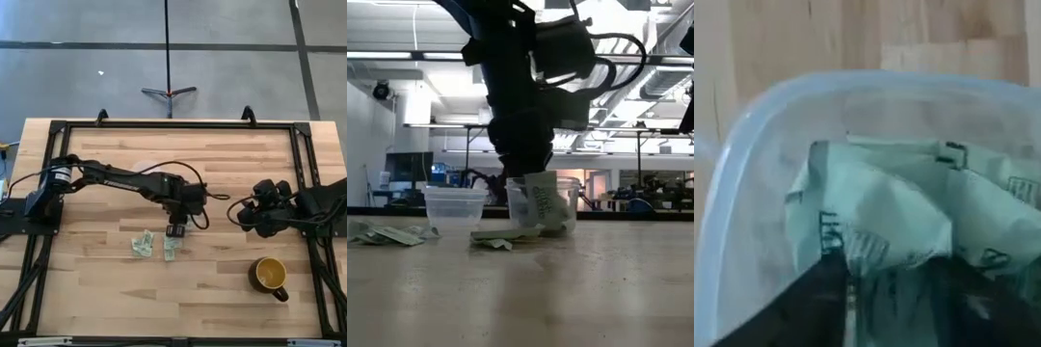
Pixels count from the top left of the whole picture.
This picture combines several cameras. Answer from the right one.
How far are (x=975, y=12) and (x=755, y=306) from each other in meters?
0.112

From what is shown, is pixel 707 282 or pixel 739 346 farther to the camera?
pixel 707 282

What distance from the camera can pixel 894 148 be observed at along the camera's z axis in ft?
0.333

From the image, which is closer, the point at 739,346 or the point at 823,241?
the point at 739,346

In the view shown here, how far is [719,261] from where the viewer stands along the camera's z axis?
0.430ft

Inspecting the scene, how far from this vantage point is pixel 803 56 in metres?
0.131

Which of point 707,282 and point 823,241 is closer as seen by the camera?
point 823,241

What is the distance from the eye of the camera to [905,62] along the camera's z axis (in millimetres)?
131

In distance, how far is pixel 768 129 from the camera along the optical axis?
131 mm

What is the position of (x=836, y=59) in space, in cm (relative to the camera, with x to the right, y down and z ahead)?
(-0.9, -3.4, 13.1)

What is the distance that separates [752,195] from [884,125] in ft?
0.149

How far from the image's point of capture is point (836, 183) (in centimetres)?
9.8

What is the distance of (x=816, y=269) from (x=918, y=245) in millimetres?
23

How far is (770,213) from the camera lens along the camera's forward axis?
0.131 meters

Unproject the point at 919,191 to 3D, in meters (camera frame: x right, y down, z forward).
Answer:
(0.011, 0.004, 0.095)

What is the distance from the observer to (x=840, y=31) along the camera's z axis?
5.16 inches

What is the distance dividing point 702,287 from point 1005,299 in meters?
0.094
